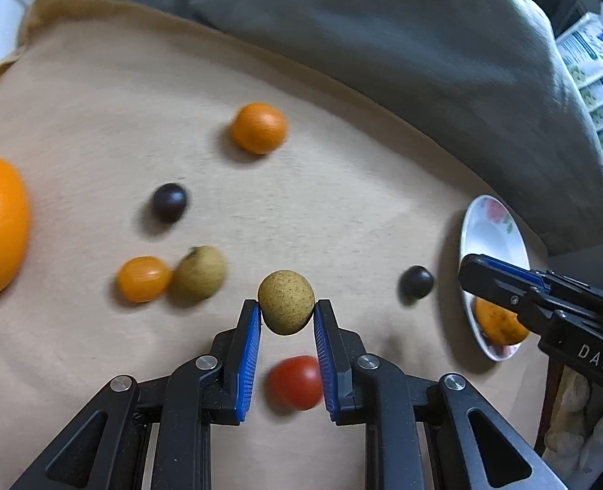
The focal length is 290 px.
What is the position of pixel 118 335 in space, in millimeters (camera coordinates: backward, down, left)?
(-129, 52, 100)

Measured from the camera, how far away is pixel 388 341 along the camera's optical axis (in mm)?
202

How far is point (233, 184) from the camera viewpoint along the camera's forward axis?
0.592 ft

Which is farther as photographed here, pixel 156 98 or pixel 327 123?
pixel 327 123

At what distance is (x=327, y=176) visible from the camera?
21.4 centimetres

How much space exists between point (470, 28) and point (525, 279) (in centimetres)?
18.5

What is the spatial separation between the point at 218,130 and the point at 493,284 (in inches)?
7.92

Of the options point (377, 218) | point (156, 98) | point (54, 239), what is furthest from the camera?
point (377, 218)

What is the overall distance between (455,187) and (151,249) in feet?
1.003

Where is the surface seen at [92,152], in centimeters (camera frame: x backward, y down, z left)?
(-14.1, -5.9, 13.5)

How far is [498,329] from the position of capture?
21.4 centimetres

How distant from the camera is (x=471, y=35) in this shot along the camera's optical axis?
0.479ft

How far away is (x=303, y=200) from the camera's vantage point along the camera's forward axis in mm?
200

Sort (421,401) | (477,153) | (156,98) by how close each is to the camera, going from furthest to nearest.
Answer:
(477,153)
(156,98)
(421,401)

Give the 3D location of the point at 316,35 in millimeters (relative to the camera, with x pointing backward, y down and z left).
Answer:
(-172, -158, -14)

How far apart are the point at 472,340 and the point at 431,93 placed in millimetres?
242

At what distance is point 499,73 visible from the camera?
162 mm

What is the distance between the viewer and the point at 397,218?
0.236 metres

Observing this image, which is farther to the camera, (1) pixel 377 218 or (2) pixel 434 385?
(1) pixel 377 218

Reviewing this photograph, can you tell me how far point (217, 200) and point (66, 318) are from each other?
121 mm

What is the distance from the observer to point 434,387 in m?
0.072

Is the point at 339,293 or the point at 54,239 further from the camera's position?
the point at 339,293

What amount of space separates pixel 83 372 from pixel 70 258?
66 millimetres
